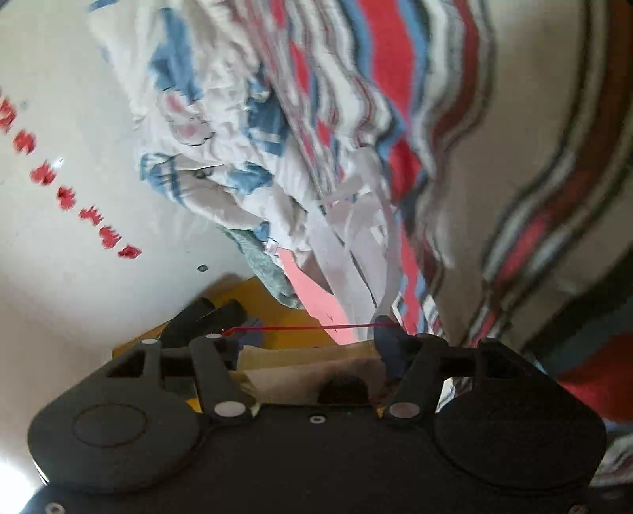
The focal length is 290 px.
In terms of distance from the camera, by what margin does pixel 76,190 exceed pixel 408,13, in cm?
Approximately 99.7 cm.
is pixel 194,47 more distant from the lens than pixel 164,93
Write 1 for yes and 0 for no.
0
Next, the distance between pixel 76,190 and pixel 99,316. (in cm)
Approximately 110.4 cm.
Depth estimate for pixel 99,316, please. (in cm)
Approximately 172.7 cm.
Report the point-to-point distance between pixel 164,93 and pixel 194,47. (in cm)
Approximately 16.8 cm.
